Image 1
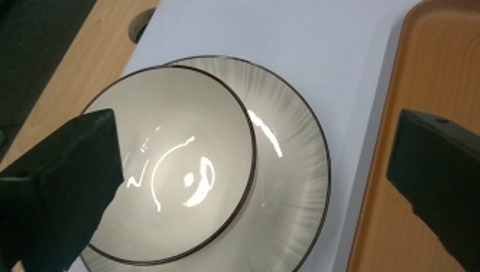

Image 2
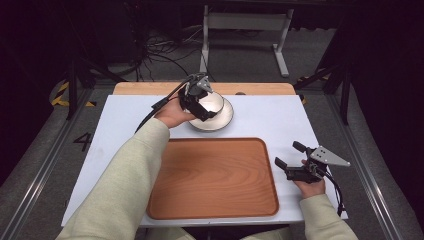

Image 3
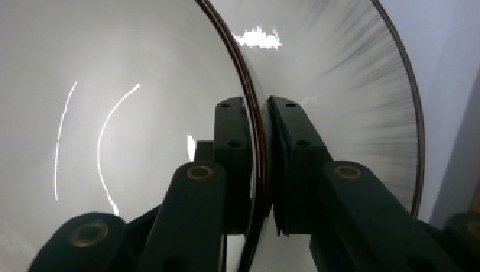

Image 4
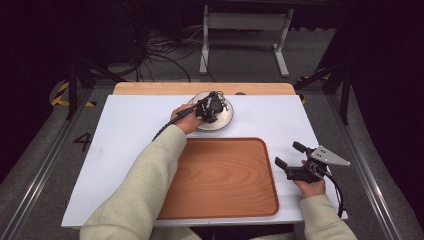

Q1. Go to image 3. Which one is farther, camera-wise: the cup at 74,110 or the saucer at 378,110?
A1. cup

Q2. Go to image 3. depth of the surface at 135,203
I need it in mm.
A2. 167

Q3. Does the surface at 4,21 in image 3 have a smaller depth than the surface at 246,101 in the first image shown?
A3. yes

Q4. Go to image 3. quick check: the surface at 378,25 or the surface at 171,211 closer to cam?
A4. surface at 171,211

